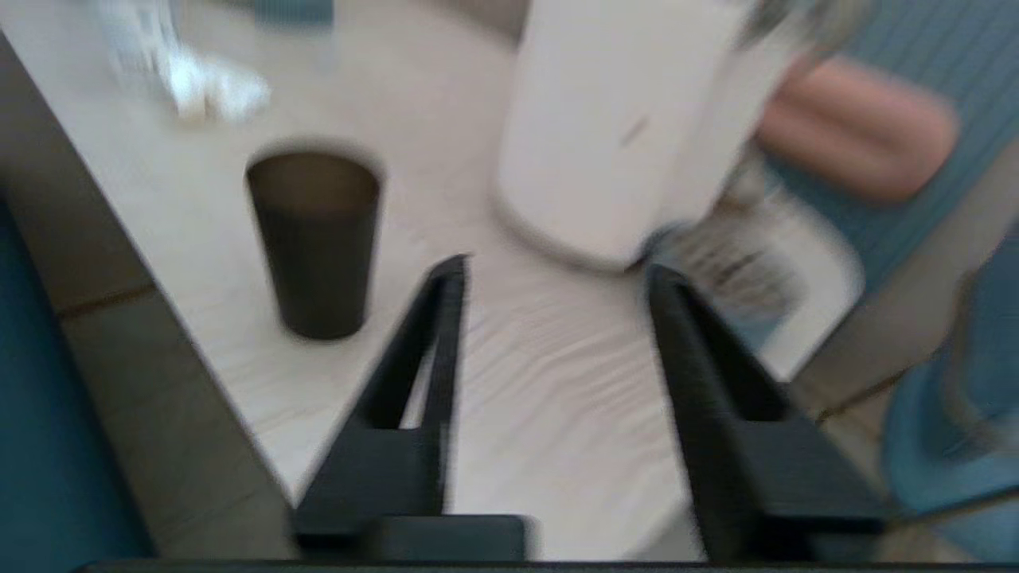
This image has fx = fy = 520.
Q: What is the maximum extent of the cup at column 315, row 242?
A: around 129 mm
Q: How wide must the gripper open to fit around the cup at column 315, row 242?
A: around 71 mm
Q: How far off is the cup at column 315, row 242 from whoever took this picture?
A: around 309 mm
